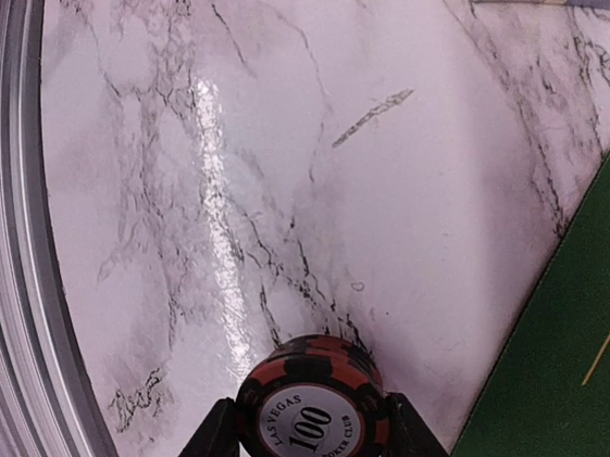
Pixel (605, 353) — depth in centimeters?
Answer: 9.5
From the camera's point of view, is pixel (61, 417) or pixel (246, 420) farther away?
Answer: pixel (61, 417)
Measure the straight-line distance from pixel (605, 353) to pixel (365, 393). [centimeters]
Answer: 9.0
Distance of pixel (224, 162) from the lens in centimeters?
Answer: 10.9
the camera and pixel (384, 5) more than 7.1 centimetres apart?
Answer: Yes.
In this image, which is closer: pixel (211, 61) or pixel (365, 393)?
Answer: pixel (365, 393)
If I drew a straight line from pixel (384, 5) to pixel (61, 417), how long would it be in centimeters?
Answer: 20.8
